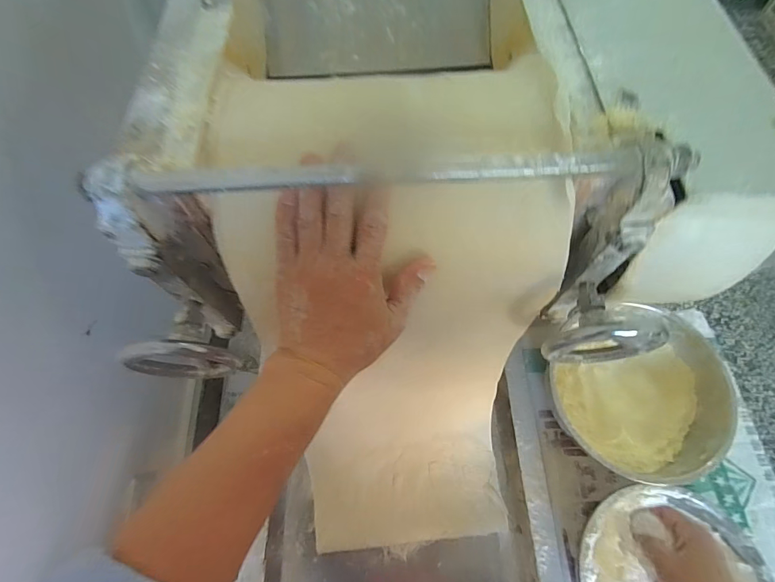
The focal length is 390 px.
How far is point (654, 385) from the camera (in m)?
0.549
